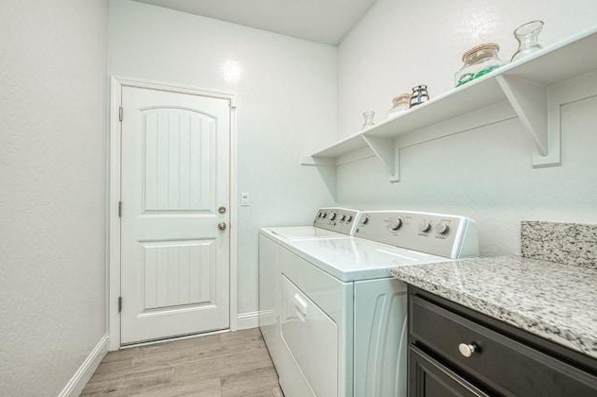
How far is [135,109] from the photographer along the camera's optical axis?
196 cm

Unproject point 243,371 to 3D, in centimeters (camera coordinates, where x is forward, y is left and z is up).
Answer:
(162, 35, -111)

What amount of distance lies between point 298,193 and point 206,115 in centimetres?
105

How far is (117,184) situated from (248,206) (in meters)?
1.00

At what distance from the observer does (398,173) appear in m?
1.68

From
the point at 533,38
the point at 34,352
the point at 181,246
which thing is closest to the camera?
the point at 533,38

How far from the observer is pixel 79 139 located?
1.50m

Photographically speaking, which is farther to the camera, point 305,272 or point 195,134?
point 195,134

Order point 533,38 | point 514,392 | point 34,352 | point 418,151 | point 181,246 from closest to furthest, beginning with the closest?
point 514,392
point 533,38
point 34,352
point 418,151
point 181,246

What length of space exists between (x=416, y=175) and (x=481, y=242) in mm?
527

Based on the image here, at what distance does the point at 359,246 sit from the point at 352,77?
168 centimetres

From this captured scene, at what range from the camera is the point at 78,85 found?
1483 mm

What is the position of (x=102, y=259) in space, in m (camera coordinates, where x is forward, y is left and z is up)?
(1.81, 1.41, -0.44)

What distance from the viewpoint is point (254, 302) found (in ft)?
7.31

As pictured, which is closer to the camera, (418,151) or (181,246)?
(418,151)

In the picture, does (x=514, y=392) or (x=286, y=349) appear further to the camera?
(x=286, y=349)

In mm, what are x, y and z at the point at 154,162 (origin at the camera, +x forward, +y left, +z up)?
(1985, 1139, 288)

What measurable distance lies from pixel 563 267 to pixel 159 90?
8.40ft

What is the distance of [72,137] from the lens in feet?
4.63

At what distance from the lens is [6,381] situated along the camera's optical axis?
36.4 inches

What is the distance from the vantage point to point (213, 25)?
216 cm

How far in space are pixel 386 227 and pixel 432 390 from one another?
0.78m

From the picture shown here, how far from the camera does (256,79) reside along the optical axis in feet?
7.49
